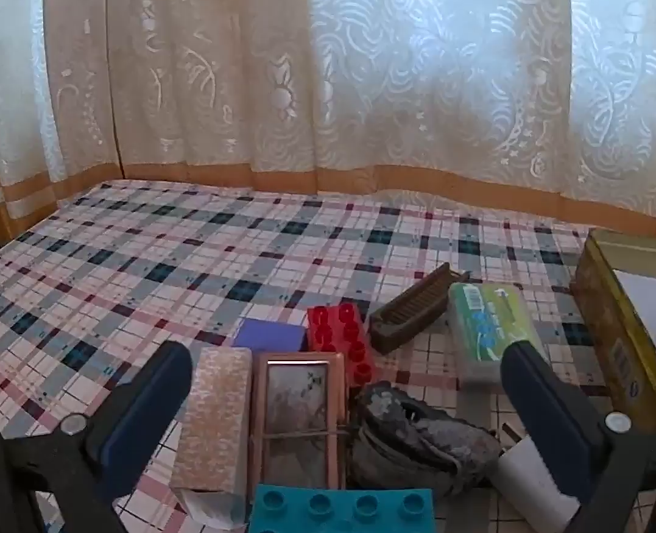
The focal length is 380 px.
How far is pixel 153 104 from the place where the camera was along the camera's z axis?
1.363ft

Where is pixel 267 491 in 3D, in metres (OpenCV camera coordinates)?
(-0.022, 0.079, 0.112)

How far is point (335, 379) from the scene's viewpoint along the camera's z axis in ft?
0.538

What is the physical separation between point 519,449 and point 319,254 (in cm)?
22.7

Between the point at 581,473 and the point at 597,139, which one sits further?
the point at 597,139

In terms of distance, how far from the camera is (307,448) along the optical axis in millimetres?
146

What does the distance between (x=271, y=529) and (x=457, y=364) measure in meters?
0.145

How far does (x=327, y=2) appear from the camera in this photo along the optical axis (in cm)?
29.0

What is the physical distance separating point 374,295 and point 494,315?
0.302 ft

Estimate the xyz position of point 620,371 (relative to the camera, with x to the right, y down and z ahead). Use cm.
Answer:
(17.5, 6.8, 16.8)

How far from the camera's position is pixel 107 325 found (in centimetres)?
23.9

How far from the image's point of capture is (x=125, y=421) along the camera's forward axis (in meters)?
0.070

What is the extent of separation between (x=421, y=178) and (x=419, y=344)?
0.769 feet

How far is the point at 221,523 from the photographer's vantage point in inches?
4.88

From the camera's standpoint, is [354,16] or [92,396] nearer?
[92,396]

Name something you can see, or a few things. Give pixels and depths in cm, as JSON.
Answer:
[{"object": "white charger", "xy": [530, 491], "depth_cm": 12.1}, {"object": "purple card", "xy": [268, 336], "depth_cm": 20.8}, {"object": "red brick", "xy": [341, 339], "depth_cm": 20.8}, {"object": "green-and-white box", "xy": [490, 333], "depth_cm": 19.9}, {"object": "pink patterned box", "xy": [213, 424], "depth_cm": 13.6}, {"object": "plaid tablecloth", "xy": [112, 260], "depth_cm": 31.3}]

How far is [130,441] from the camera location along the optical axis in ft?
0.230

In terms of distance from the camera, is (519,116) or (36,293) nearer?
(36,293)
